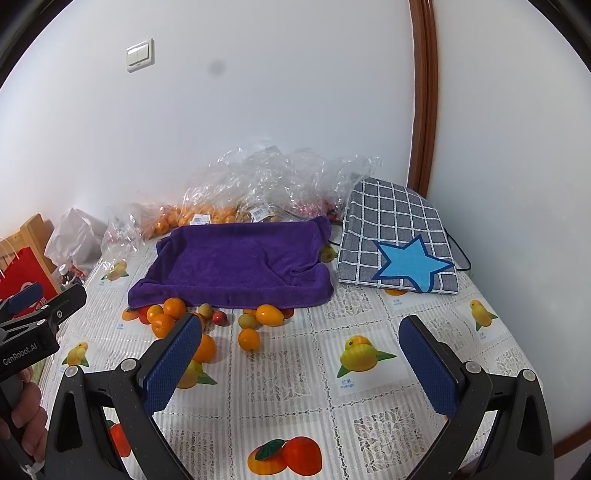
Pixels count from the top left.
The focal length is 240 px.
Point 335,344 lies at roughly 307 millimeters from the camera.
Point 197,178 sits 585 millimeters from the camera.
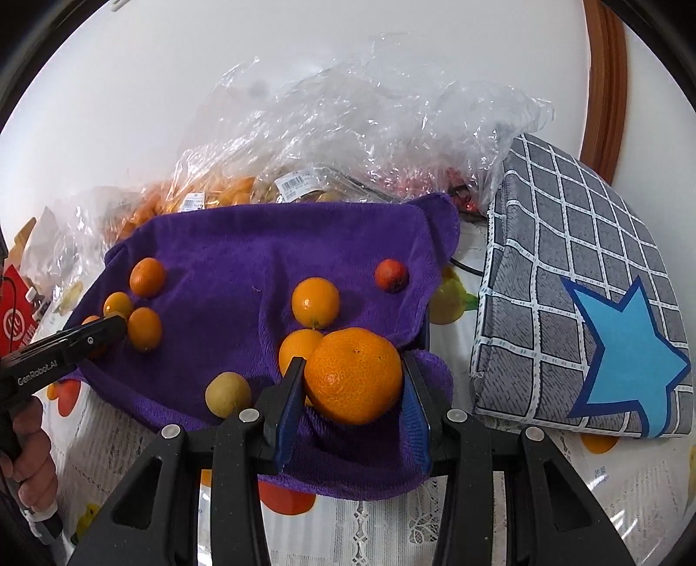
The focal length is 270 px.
Point 513,128 lies at roughly 180 millimeters from the camera.
Point 393,480 sits 86 millimeters from the camera.
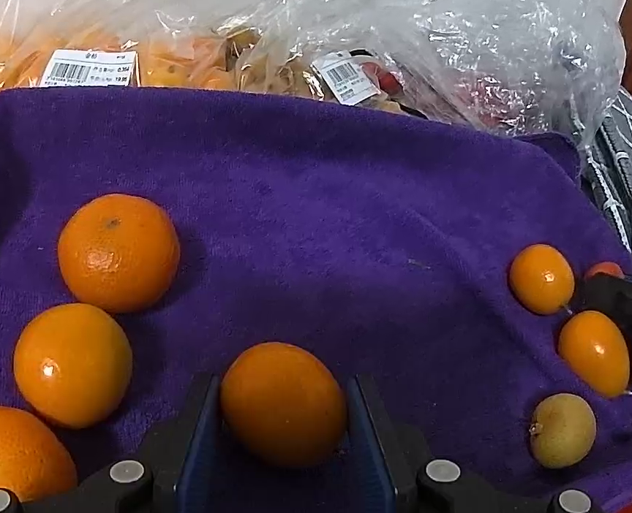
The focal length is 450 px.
Point 358,4 lies at roughly 274 millimeters from the camera.
Point 596,1 sits 240 millimeters from the camera.
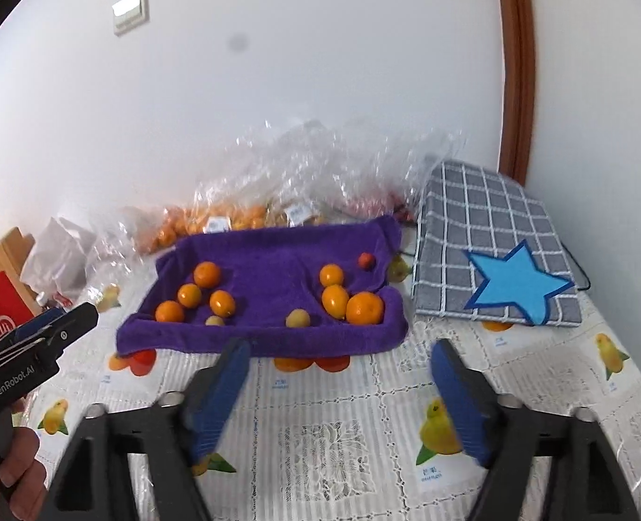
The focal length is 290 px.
Point 215,177 lies at roughly 537 millimeters from the camera.
Point 372,332 sits 280 millimeters from the camera.
